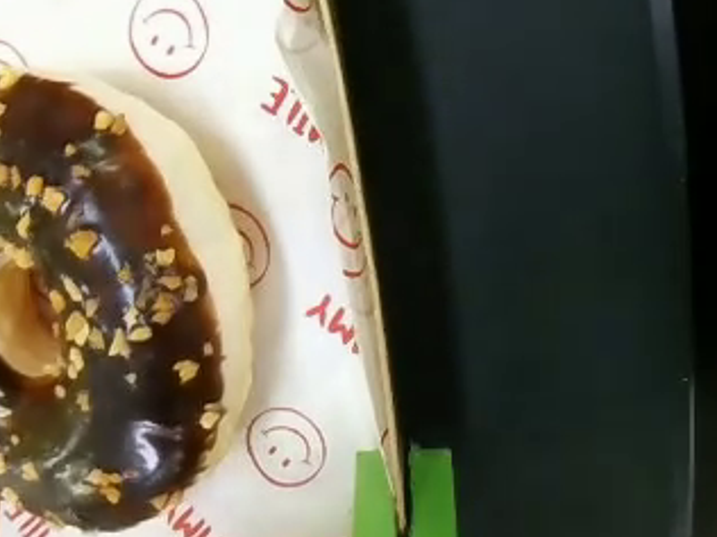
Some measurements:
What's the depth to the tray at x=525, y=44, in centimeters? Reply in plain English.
The tray at x=525, y=44 sits 14.8 centimeters from the camera.
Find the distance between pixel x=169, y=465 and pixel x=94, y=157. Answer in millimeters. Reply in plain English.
The estimated distance from pixel x=94, y=157 to pixel x=169, y=465 is 56 millimeters.
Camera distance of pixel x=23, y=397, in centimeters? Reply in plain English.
Along the camera's viewing axis, pixel x=23, y=397 is 15.0 centimeters out.
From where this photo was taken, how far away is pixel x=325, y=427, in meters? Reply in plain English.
In this image, the depth of pixel x=325, y=427 is roughly 0.157 meters.
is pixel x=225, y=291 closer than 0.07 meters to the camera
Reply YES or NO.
NO.
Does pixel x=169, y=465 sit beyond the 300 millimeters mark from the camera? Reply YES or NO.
NO.
